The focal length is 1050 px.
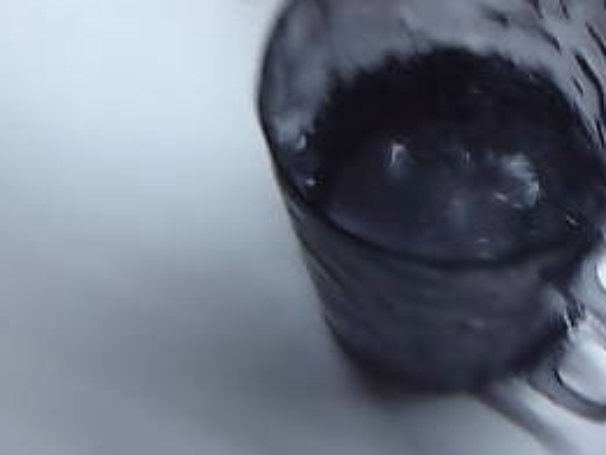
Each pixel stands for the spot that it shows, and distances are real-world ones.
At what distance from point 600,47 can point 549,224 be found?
0.07 meters

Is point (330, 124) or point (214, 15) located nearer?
point (330, 124)

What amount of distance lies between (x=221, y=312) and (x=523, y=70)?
102mm

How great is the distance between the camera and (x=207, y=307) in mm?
286

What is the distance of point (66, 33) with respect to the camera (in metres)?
0.32

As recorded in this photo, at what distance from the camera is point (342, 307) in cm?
24.2

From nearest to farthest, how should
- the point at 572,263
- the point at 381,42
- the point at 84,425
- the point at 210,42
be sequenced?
the point at 572,263 → the point at 381,42 → the point at 84,425 → the point at 210,42

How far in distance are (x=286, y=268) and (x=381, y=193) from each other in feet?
0.11

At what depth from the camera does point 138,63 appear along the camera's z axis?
31.6 cm

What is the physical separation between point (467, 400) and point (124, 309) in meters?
0.09

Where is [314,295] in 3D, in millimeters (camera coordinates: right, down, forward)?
(3, 18, 285)

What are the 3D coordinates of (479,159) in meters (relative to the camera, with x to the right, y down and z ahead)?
(0.047, -0.018, 0.276)

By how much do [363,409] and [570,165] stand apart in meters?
0.08

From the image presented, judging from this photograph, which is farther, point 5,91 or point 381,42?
point 5,91

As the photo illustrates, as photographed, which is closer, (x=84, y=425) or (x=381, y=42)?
(x=381, y=42)

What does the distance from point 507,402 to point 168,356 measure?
0.289ft

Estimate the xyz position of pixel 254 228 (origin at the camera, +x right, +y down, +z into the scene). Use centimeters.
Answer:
(-1.3, 0.0, 29.3)

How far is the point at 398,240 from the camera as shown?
0.28m

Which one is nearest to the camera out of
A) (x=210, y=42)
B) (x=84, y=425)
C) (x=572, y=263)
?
(x=572, y=263)

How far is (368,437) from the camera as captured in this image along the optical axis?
10.62 inches

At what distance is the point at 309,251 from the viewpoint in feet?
0.72

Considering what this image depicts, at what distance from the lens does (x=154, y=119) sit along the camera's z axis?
309mm

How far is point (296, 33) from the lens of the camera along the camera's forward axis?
211 millimetres
